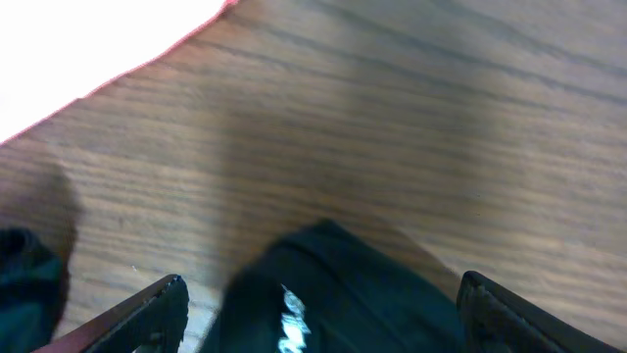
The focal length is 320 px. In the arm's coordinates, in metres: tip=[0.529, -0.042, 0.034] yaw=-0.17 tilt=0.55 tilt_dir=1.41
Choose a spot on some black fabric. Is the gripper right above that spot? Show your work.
Black fabric: at (377, 310)
Where the gripper would land: (313, 266)
Gap right in the picture ≈ 0.026 m
Gap up in the picture ≈ -0.018 m
Picture right, in the arm's axes = (cos(yaw), sin(yaw)) = (cos(-0.17), sin(-0.17)) = (0.986, -0.169)
Picture up, in the arm's axes = (-sin(yaw), cos(yaw)) = (0.169, 0.986)
Move = gap right · picture right + gap up · picture up = 0.026 · (0.986, -0.169) + (-0.018) · (0.169, 0.986) = (0.023, -0.022) m
New position = tip + move = (0.529, -0.042) + (0.023, -0.022) = (0.552, -0.064) m
Length of the move = √(0.023² + (-0.022)²) = 0.032 m
Lined up (within 0.02 m)? 0.032 ≥ 0.02, so no
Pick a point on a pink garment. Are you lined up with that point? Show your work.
Pink garment: at (74, 42)
Where the gripper would land: (313, 266)
Gap right in the picture ≈ -0.101 m
Gap up in the picture ≈ 0.091 m
Picture right, in the arm's axes = (cos(yaw), sin(yaw)) = (cos(-0.17), sin(-0.17)) = (0.986, -0.169)
Picture up, in the arm's axes = (-sin(yaw), cos(yaw)) = (0.169, 0.986)
Move = gap right · picture right + gap up · picture up = -0.101 · (0.986, -0.169) + 0.091 · (0.169, 0.986) = (-0.084, 0.107) m
New position = tip + move = (0.529, -0.042) + (-0.084, 0.107) = (0.445, 0.065) m
Length of the move = √((-0.084)² + 0.107²) = 0.136 m
Lined up (within 0.02 m)? 0.136 ≥ 0.02, so no
